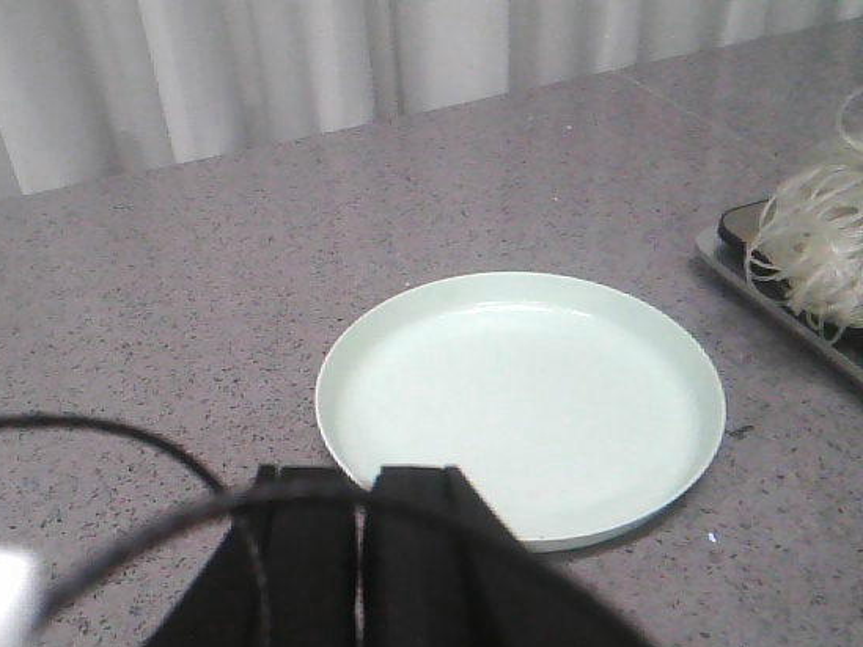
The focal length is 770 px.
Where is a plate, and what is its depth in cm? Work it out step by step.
Location: (571, 399)
Edge pixels: (343, 334), (705, 467)
Size in pixels = sqrt((705 - 343)^2 + (467 - 334)^2) = 386 px
True size: about 17.9 cm
Depth = focal length * true size / size in pixels = 770 * 17.9 / 386 = 35.7 cm
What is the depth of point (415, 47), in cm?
66.4
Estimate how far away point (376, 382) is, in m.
0.390
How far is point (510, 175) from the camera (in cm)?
56.5
